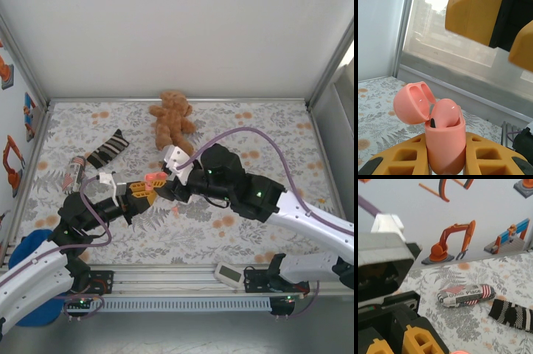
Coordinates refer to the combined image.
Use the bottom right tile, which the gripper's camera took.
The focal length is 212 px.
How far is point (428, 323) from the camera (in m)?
0.18
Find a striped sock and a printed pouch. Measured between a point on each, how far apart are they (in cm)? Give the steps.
Striped sock: at (522, 315), depth ≈ 56.2 cm
Printed pouch: at (466, 294), depth ≈ 56.6 cm
Gap in the image plane ≈ 16.2 cm
Depth gap = 56.6 - 56.2 = 0.4 cm
Total distance = sqrt(gap in the image plane^2 + depth gap^2) = sqrt(16.2^2 + 0.4^2) = 16.2 cm
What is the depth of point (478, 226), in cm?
73.7
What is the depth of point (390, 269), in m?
0.13
